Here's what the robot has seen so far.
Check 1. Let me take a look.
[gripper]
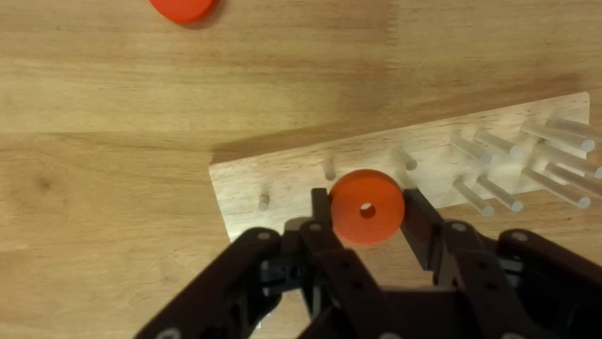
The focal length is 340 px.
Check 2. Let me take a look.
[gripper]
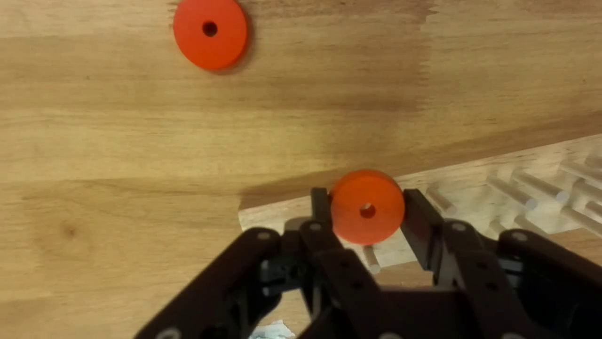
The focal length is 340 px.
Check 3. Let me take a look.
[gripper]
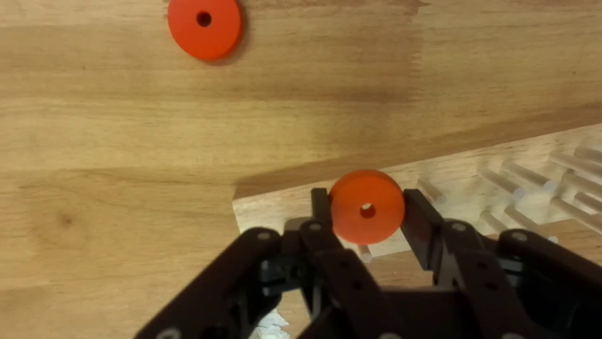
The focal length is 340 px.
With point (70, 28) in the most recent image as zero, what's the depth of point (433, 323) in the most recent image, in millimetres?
Roughly -92 mm.
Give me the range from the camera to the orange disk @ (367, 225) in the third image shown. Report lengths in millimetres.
Roughly 159 mm from the viewpoint.
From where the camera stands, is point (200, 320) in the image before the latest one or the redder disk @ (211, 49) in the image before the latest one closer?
The closer one is point (200, 320) in the image before the latest one.
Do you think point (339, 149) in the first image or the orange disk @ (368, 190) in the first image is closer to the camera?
That's the orange disk @ (368, 190) in the first image.
